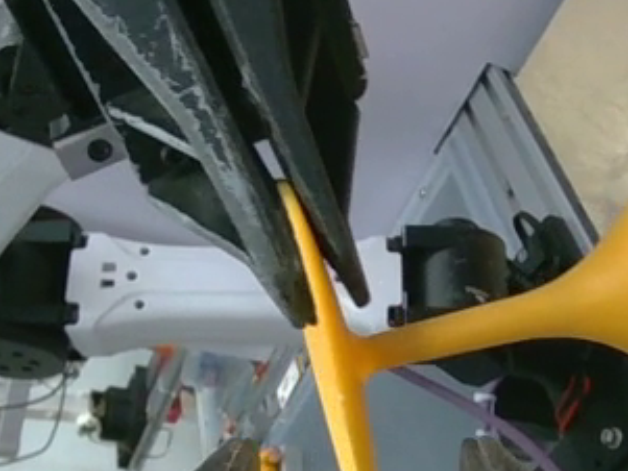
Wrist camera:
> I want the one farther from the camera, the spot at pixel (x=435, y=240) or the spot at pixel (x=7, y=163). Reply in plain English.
The spot at pixel (x=435, y=240) lies farther out.
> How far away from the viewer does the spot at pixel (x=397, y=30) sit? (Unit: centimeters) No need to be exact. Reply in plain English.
77 centimetres from the camera.
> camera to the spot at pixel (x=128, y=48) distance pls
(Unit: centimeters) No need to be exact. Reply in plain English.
That's 17 centimetres.
